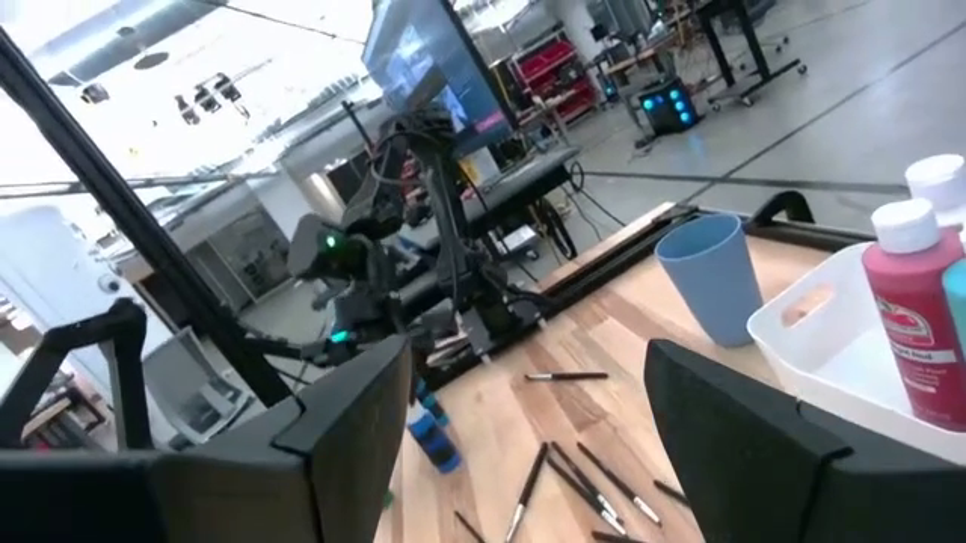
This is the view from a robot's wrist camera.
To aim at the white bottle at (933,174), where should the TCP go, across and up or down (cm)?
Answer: 26.5 cm right, then 0.9 cm up.
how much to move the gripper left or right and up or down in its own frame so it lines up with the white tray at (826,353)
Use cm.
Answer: 29.1 cm right, then 16.0 cm down.
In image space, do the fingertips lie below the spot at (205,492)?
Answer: No.
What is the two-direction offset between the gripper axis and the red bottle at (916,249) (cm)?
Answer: 23.8 cm right, then 2.9 cm down.
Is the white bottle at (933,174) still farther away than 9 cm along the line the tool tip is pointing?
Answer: Yes.
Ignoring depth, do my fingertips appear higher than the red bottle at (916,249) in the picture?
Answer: No.
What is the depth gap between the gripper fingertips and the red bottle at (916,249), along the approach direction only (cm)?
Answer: 17.2 cm.
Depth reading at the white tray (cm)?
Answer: 42.9 cm.
